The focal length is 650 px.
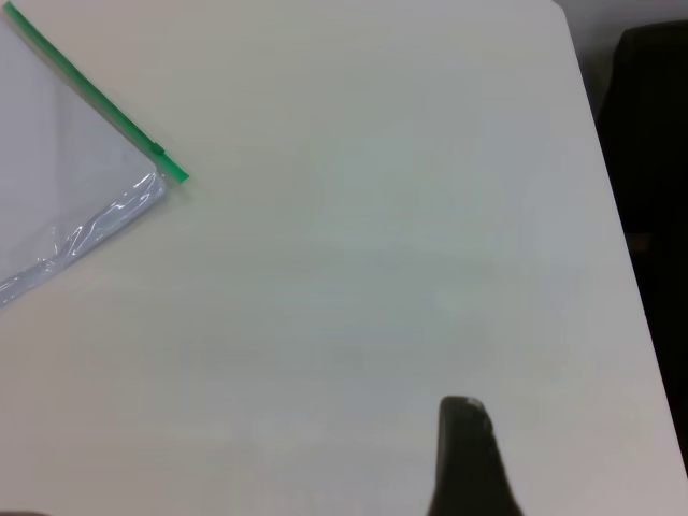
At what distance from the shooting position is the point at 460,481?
0.309ft

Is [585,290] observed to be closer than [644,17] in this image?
Yes

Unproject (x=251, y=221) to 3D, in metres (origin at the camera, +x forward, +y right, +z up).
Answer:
(0.545, -0.073, 0.034)

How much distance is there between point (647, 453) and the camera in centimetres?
47.4

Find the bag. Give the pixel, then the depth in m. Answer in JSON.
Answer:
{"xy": [176, 172], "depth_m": 0.562}

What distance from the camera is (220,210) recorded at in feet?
1.800

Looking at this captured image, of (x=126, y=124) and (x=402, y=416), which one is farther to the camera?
(x=126, y=124)

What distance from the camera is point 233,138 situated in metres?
0.588

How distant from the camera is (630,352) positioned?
1.685 feet

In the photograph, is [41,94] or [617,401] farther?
[41,94]

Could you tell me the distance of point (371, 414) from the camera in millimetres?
471

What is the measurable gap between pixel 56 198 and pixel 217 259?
14.5 cm

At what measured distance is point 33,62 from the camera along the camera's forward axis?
61.3 centimetres

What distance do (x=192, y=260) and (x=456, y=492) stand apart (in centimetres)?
45.3

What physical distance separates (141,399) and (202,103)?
281 millimetres

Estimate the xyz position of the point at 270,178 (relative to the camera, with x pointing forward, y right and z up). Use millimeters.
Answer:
(569, -59, 73)

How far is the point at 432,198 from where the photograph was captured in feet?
1.877

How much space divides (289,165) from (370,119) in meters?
0.093
